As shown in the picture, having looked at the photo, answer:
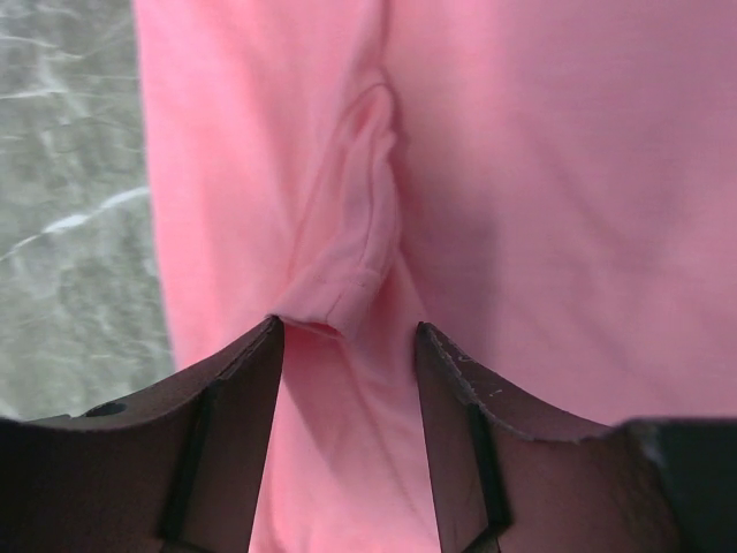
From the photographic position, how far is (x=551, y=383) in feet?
0.48

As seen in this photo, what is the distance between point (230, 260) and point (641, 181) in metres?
0.14

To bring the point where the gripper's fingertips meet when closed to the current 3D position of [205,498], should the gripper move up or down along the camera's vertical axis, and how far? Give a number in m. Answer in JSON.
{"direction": "down", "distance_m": 0.023}

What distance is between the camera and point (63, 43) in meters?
0.19

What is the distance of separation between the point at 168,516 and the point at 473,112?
130 mm

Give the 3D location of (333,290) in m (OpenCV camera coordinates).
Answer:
(-0.011, 0.004, 0.150)

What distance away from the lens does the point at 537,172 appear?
137 millimetres

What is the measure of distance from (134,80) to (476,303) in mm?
164

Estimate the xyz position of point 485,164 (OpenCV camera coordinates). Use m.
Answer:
(0.037, -0.036, 0.142)

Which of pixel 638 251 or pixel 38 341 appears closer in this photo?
pixel 638 251

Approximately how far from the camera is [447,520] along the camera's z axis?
9.5cm

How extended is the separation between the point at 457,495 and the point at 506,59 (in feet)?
0.39

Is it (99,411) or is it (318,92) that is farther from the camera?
(318,92)

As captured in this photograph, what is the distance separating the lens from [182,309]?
192 millimetres

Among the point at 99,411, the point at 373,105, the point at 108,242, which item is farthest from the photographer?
the point at 108,242

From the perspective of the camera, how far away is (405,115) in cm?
14.7

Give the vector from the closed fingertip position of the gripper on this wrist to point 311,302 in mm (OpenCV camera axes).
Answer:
(-13, -10, 2)

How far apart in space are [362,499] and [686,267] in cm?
14.0

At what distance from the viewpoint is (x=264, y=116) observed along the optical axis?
161 mm

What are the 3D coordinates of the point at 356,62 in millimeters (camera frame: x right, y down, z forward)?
(-3, -70, 145)

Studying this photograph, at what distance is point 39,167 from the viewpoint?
214 mm

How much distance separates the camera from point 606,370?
0.14m

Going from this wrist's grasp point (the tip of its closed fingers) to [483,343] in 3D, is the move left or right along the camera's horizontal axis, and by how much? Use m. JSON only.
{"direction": "right", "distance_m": 0.045}

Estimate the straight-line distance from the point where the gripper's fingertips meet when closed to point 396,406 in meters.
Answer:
0.04

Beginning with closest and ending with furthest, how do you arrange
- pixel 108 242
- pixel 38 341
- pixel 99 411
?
pixel 99 411, pixel 108 242, pixel 38 341

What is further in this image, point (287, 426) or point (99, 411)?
point (287, 426)

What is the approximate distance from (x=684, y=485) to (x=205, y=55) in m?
0.19
